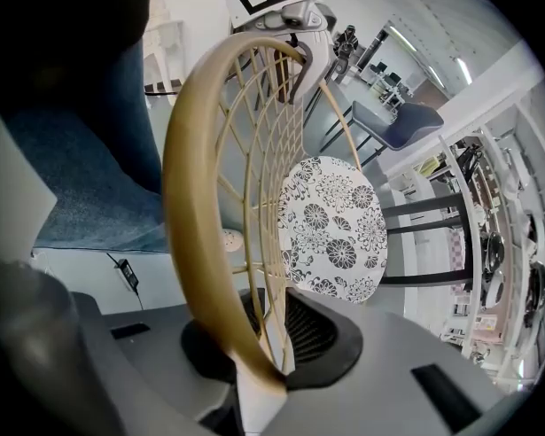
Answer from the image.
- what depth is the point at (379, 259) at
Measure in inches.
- Depth: 13.7 inches.
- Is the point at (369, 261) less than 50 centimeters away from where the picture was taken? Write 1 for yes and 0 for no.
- 1
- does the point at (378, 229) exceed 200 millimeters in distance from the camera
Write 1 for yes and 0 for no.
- 1
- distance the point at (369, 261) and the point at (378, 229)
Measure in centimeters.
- About 12.1 centimeters apart.
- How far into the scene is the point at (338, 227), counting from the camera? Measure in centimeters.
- 36.7 centimeters.
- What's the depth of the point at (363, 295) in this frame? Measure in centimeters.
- That's 28.2 centimeters.
